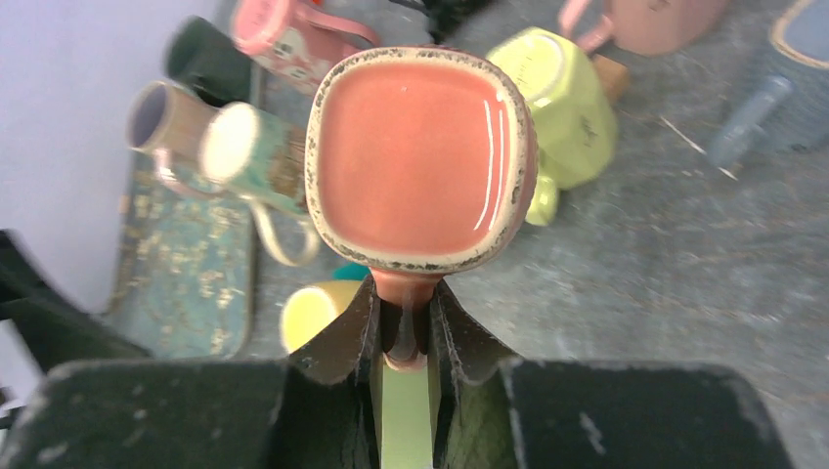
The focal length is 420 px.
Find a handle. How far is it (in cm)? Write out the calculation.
Pixel: (735, 141)
Edges: (736, 111), (763, 131)
Size in the image = √((763 - 736)² + (131 - 111)²) = 34 px
Real size ≈ 2.0 cm
Distance from the camera = focal length × real size / size in the image = 420 × 2.0 / 34 = 24.7 cm
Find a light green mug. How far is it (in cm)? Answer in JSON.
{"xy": [251, 151], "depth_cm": 34.3}
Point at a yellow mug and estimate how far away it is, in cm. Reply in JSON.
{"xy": [550, 70], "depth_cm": 25.2}
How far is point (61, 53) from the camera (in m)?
0.623
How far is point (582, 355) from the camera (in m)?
0.310
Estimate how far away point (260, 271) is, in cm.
50.8
